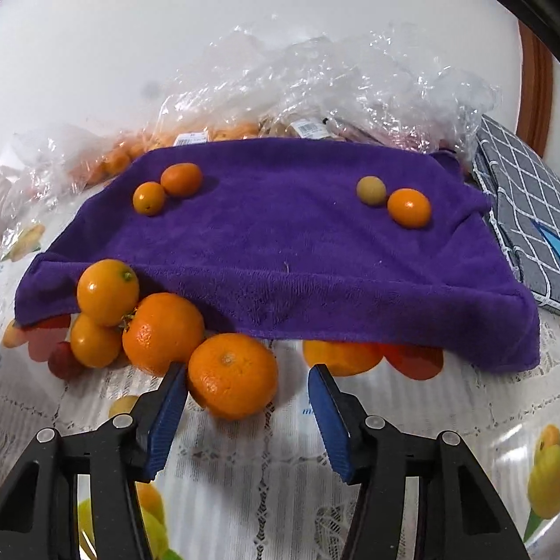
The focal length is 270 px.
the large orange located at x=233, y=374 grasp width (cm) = 4
